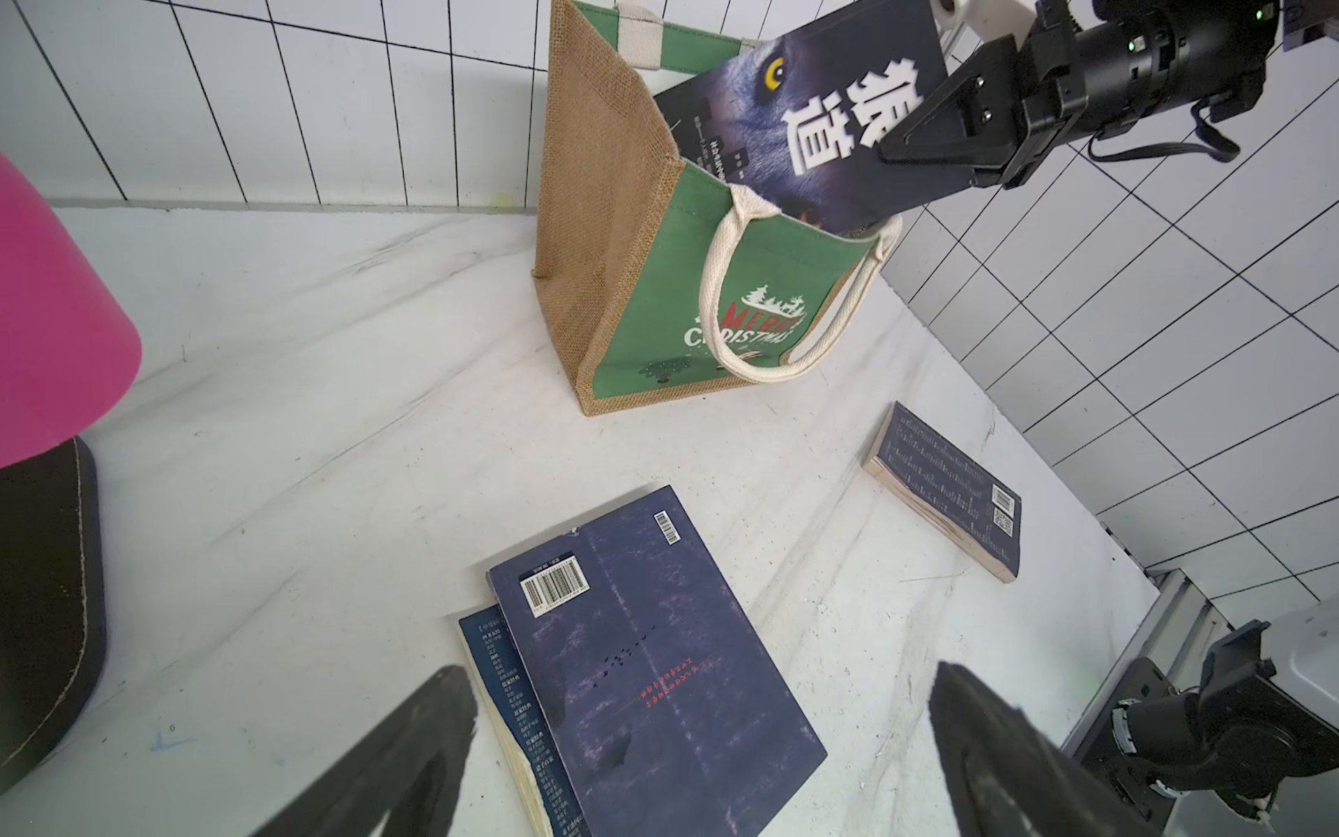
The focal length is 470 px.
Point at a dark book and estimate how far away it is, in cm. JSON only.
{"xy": [685, 739], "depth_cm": 28.8}
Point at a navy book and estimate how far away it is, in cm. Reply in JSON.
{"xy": [495, 660], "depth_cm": 28.3}
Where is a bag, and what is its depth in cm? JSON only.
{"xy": [685, 286], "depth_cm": 34.7}
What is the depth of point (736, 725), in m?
0.301
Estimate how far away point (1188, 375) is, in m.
0.571
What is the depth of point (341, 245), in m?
0.430
